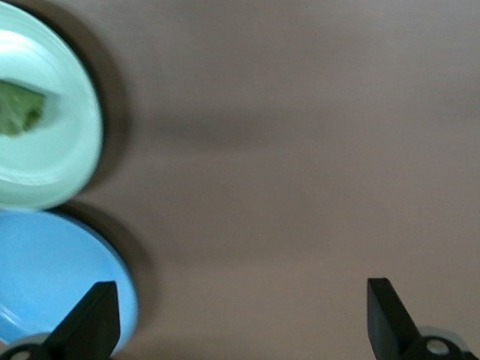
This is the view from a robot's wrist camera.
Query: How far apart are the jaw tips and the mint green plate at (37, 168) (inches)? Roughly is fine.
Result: 13
